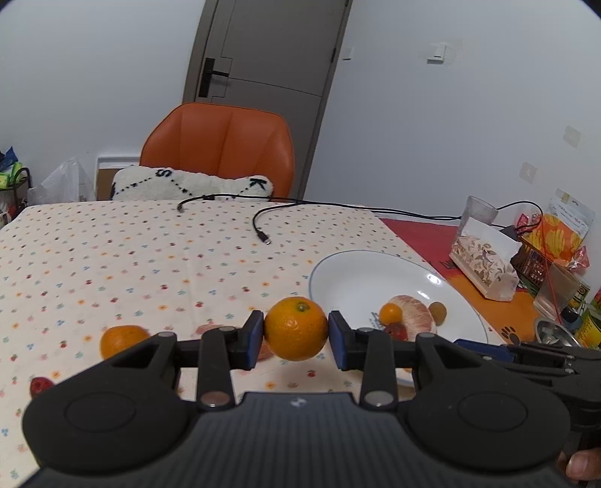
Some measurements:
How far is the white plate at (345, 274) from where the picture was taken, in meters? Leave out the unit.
0.324
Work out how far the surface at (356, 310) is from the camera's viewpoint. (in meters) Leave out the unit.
0.298
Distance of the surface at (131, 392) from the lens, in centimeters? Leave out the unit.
5.4
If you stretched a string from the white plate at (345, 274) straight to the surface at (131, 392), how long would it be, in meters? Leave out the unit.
0.287
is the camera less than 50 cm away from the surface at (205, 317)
Yes
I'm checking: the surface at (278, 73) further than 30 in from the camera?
Yes
